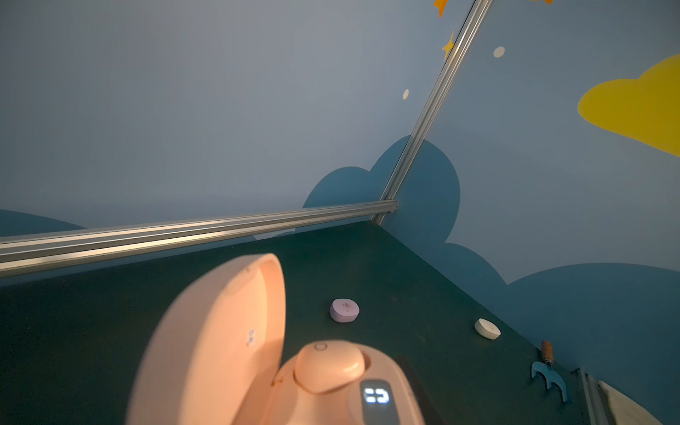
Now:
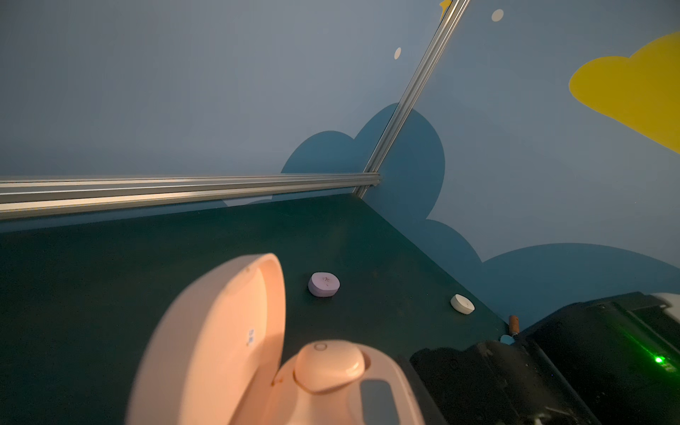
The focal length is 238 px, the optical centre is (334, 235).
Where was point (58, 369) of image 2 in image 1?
[125, 384]
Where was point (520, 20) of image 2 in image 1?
[521, 55]
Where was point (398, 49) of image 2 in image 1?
[406, 90]
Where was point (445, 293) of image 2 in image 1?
[469, 317]
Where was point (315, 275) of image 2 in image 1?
[335, 302]
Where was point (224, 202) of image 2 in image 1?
[250, 237]
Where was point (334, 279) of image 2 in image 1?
[353, 305]
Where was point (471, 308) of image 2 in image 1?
[496, 333]
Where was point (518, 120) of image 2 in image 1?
[529, 144]
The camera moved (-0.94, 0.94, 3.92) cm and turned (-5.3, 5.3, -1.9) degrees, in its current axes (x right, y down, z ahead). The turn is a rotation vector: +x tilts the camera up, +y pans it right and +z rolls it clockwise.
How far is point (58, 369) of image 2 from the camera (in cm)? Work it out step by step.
Same point in image 1: (125, 384)
Lens distortion: small, but non-square pixels can throw off triangulation
Depth: about 22.3 cm
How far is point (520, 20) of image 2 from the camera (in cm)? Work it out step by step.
Same point in image 1: (521, 55)
Lens distortion: small, but non-square pixels can throw off triangulation
Depth: about 58.0 cm
